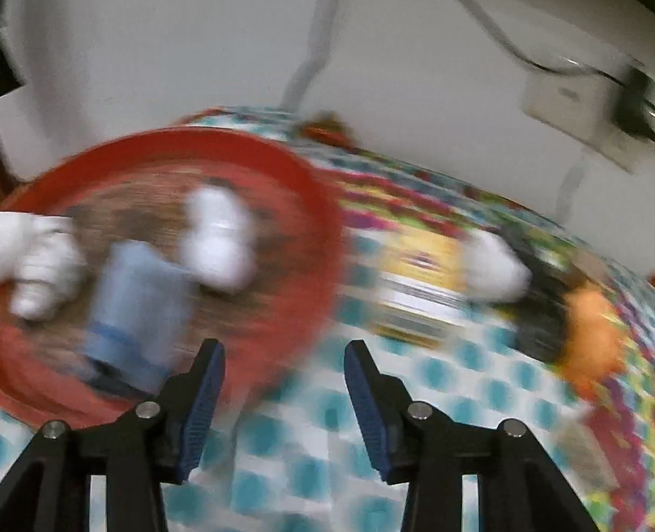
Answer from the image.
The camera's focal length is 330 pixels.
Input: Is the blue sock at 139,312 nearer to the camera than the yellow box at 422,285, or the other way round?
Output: blue sock
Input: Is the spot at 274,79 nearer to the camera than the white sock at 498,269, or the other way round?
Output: white sock at 498,269
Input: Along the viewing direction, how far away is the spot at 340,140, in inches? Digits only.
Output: 15.5
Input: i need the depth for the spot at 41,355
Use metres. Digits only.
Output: 0.153
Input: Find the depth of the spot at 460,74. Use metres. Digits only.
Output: 0.301
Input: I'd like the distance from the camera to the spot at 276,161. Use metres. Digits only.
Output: 0.311
